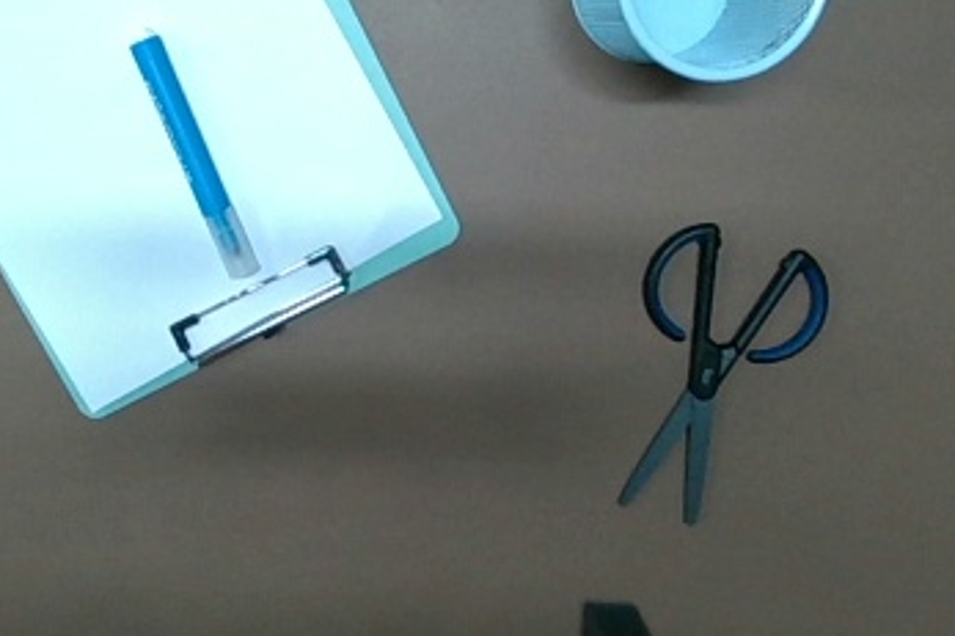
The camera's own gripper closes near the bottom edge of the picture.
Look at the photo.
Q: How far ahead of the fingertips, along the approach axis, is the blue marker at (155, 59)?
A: 37.4 centimetres
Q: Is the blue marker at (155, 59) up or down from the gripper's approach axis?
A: up
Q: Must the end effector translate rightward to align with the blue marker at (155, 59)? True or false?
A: false
